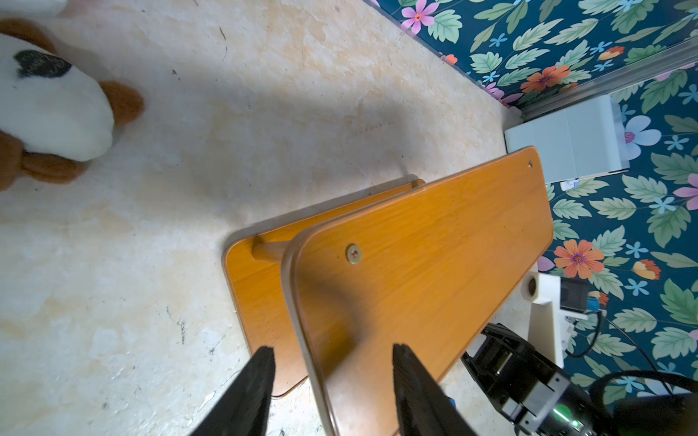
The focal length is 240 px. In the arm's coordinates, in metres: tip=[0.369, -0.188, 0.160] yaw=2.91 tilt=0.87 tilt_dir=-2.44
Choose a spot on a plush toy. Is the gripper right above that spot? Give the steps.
Plush toy: at (61, 112)
Spot straight below the gripper: (338, 356)
Gap right in the image ≈ -0.117 m
Gap up in the image ≈ 0.114 m
Image right, in the arm's axes = (cos(yaw), sin(yaw)) = (cos(2.91), sin(2.91)) = (-0.973, 0.230)
Image up, in the arm's axes = (-sin(yaw), cos(yaw)) = (-0.230, -0.973)
Move = gap right * image right + gap up * image up = -0.117 * (-0.973, 0.230) + 0.114 * (-0.230, -0.973) = (0.088, -0.138) m
Goal = tip + move = (0.369, -0.188) + (0.088, -0.138) = (0.457, -0.326) m
Length of the move = sqrt(0.088^2 + (-0.138)^2) = 0.164 m
Lined up (within 0.02 m)? 0.164 >= 0.02, so no
